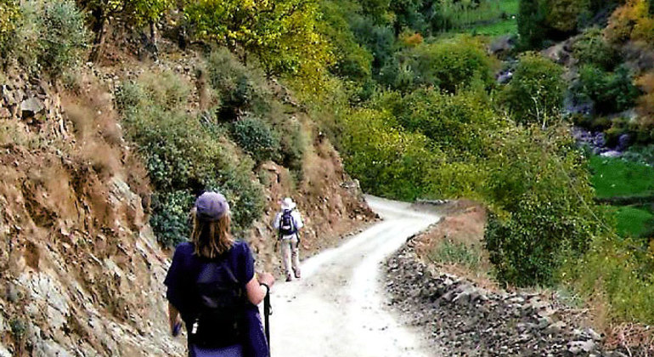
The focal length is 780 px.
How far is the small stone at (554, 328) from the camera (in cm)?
1014.8
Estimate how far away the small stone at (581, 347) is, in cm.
934.4
